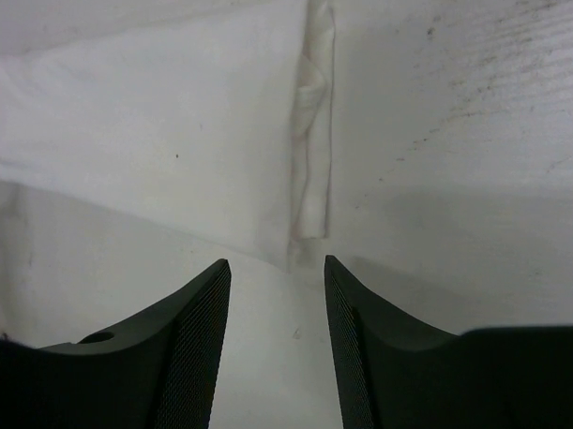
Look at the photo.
The estimated depth of pixel (56, 196) from the camera is 34.6 centimeters.
Relative to the camera, pixel (383, 51) sits at a depth of 15.0 centimeters.
The real-world distance between pixel (381, 236) and pixel (86, 5) is approximately 27.4 centimeters.
Of pixel (86, 5) and pixel (441, 108), the one sitting further away is pixel (86, 5).
Pixel (381, 236) appears at a camera distance of 16.2 centimeters.
Along the camera's viewing axis, pixel (46, 79) is 31.6 centimeters out.
The depth of pixel (173, 63) is 22.4 centimeters.
